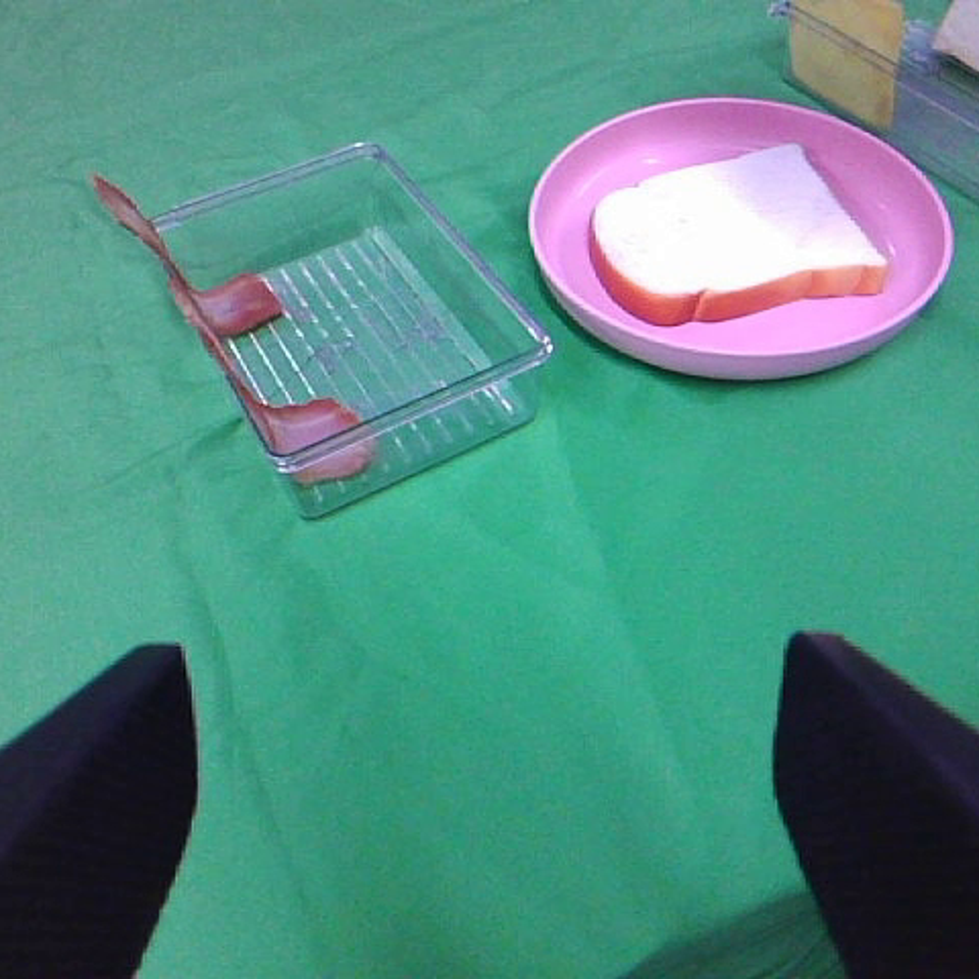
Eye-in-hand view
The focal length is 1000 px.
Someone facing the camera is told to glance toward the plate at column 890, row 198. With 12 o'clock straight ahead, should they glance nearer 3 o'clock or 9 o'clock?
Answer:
9 o'clock
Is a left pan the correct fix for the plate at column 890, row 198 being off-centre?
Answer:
no
